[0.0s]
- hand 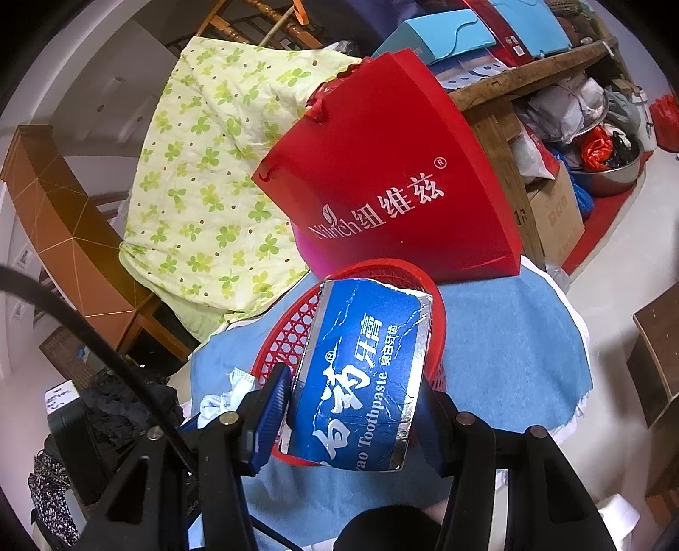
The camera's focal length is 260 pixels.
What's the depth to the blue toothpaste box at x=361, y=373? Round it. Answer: 0.10 metres
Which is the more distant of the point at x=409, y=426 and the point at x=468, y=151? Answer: the point at x=468, y=151
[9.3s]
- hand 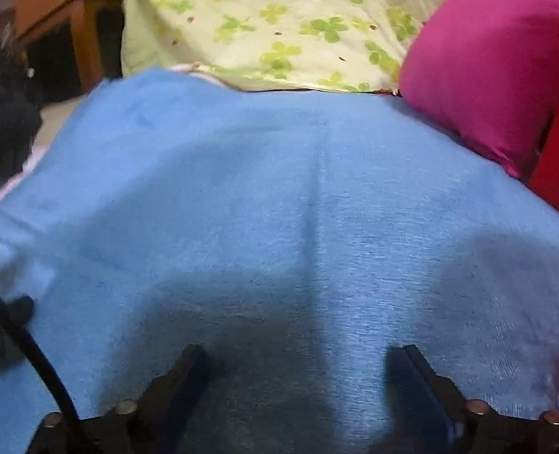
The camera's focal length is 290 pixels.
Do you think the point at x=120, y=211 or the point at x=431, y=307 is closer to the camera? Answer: the point at x=431, y=307
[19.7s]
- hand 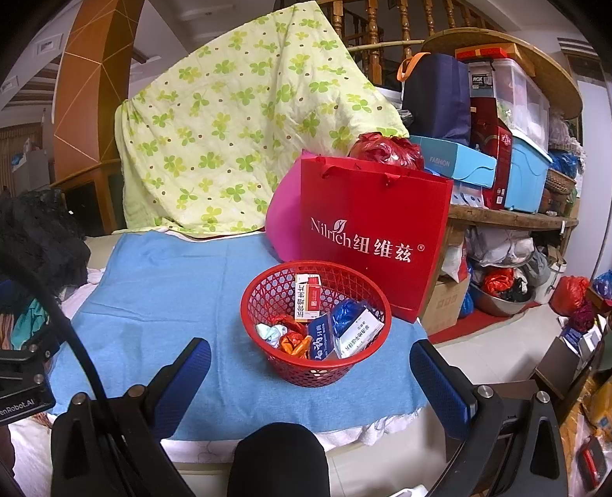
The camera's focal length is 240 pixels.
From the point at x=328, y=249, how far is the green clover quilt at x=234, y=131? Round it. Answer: 0.93 metres
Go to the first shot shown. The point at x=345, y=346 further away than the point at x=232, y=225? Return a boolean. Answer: false
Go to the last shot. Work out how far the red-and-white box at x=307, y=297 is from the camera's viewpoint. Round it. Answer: 0.44 metres
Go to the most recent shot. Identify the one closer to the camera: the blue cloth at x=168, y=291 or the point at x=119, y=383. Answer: the point at x=119, y=383
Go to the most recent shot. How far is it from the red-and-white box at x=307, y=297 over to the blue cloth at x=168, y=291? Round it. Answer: 0.45 metres
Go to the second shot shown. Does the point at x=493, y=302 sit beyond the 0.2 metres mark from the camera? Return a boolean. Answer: false
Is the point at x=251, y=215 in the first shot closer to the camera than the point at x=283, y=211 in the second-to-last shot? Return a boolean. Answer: false
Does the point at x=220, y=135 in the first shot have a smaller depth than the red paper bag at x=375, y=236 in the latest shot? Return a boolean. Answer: false
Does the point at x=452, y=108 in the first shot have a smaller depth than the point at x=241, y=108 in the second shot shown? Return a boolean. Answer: true
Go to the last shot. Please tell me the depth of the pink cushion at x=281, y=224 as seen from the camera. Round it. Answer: 0.75 metres
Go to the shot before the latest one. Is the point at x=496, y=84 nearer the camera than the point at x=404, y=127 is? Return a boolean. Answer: true
